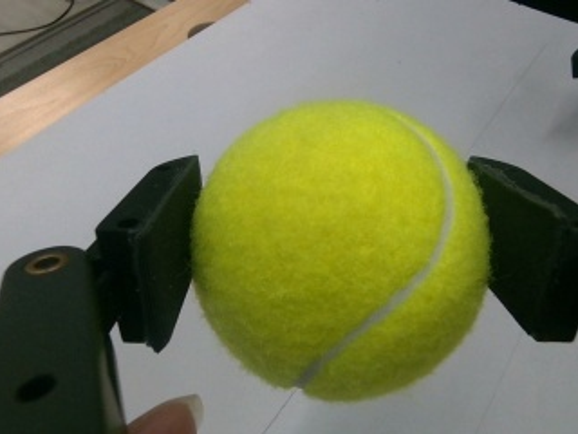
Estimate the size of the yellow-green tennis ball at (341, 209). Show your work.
Actual size ≈ 6.9 cm
Endpoints: (341, 102), (341, 400)
Size in the image = 400 − 102 = 298 px
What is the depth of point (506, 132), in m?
0.343
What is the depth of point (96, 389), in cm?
5.0
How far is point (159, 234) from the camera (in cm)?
8.2
